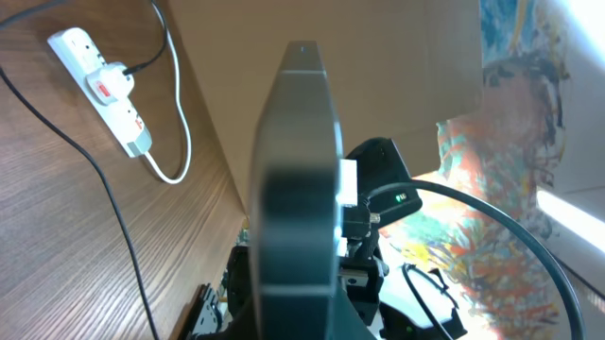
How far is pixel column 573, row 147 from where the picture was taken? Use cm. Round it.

242 cm

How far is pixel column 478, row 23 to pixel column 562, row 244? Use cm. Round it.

272 cm

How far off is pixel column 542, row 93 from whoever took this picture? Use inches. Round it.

91 in

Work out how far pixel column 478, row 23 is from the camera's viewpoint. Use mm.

787 mm

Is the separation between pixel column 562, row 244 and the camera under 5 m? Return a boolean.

true

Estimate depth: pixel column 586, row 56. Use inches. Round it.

87 in

